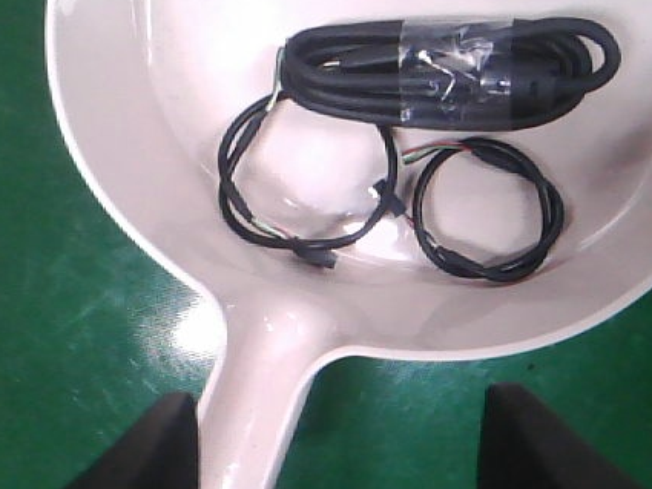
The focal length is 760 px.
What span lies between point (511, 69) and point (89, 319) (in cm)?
19.1

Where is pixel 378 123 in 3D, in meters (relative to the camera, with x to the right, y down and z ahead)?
(0.017, -0.040, 0.253)

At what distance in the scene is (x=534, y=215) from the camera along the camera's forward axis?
25.9cm

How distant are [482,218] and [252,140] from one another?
0.09 m

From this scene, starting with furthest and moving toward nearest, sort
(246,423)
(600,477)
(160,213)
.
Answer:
1. (160,213)
2. (246,423)
3. (600,477)

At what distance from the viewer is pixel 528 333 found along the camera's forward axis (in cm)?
21.1

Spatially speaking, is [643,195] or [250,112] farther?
[250,112]

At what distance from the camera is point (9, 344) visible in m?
0.32

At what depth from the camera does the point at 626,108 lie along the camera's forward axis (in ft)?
0.82

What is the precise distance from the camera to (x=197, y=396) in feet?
0.99

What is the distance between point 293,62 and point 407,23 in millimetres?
39

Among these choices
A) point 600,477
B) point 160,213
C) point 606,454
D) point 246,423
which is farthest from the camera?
point 606,454

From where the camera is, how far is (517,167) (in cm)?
25.5

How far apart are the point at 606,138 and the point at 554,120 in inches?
0.89

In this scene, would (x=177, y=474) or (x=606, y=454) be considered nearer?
(x=177, y=474)

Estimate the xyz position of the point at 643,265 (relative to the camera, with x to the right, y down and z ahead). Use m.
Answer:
(0.089, 0.006, 0.212)

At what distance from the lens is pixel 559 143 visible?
0.841 ft

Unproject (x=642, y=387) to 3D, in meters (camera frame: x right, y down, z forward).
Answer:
(0.109, 0.049, 0.261)

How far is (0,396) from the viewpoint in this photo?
32.6 cm

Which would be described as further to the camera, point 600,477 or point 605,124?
point 605,124

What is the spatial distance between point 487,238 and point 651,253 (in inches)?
2.43

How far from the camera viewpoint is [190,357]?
0.30 meters

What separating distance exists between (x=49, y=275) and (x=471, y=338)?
182 mm
